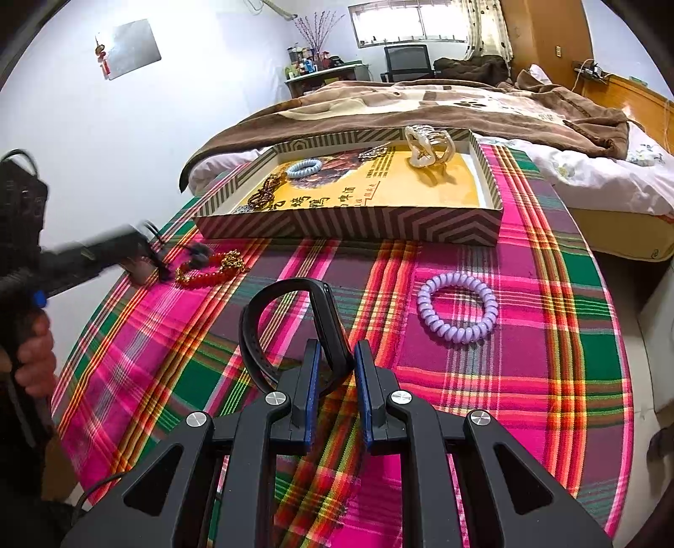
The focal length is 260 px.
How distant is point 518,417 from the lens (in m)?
0.096

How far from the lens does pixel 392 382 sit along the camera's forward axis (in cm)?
8.9

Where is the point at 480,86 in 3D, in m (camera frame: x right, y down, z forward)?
(1.003, -1.356, 1.189)

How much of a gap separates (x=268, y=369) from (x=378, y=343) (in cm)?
6.6

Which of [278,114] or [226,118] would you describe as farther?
[226,118]

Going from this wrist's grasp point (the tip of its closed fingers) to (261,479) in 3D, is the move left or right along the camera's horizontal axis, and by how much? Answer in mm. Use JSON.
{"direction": "left", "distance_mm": 18}

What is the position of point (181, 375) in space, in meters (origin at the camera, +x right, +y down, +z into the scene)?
(-0.117, 0.071, 0.164)

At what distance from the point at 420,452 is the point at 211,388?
14.8cm

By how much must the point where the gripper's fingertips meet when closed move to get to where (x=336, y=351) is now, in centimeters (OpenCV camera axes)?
(0.0, -0.6, -1.7)

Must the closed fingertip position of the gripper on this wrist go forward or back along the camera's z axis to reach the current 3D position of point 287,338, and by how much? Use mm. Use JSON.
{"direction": "forward", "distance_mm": 39}

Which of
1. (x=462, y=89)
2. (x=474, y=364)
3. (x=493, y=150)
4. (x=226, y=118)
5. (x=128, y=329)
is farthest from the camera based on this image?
(x=226, y=118)

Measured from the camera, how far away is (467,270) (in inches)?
6.72

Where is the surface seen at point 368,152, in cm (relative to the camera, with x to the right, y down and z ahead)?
(5.0, -19.2, 34.5)

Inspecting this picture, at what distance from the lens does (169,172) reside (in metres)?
1.208

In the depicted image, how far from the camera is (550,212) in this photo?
0.188 m

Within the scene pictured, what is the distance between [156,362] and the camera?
0.583 feet

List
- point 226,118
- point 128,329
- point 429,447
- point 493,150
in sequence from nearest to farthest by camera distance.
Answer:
point 429,447, point 128,329, point 493,150, point 226,118

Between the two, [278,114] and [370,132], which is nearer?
[370,132]

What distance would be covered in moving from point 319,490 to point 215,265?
0.225 metres

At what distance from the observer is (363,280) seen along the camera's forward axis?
0.617 ft

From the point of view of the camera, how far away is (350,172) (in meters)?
0.312

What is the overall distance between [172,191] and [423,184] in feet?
5.025

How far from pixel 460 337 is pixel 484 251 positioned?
0.282 ft

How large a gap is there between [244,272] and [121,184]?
4.467 feet

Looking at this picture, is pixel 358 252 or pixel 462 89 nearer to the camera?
pixel 358 252

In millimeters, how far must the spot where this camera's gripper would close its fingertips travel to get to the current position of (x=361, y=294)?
61

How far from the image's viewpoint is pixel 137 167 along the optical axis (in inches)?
39.63
